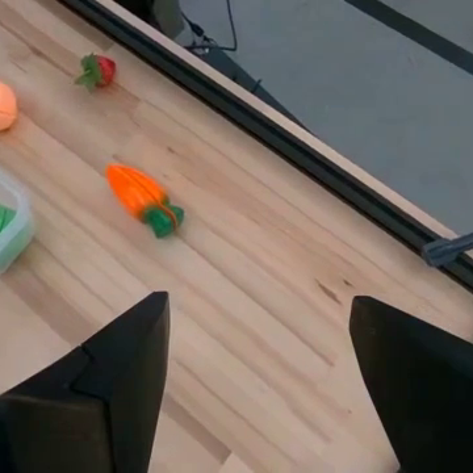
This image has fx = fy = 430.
If this photo were flipped upside down, would the small red strawberry located at (100, 66) appear above the carrot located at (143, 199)?

no

If the image were displayed upside down on a monitor, which of the small red strawberry located at (100, 66) or the carrot would a viewer see further down the screen?

the small red strawberry

